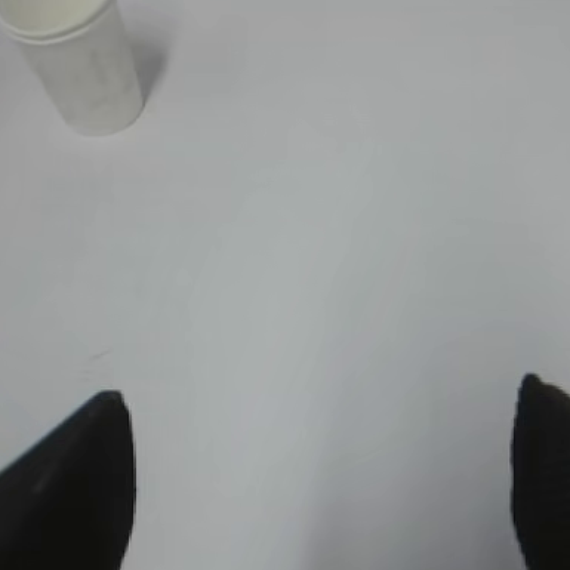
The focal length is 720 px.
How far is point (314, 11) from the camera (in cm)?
54.2
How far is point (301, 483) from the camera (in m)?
0.342
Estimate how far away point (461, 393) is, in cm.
36.4
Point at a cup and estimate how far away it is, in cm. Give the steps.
Pixel: (71, 42)
Edge pixels: (24, 57), (125, 32)
Size in pixels = √((125 − 24)² + (57 − 32)²) = 104 px
Real size ≈ 6.0 cm
Distance = focal length × real size / size in pixels = 720 × 6.0 / 104 = 41.5 cm
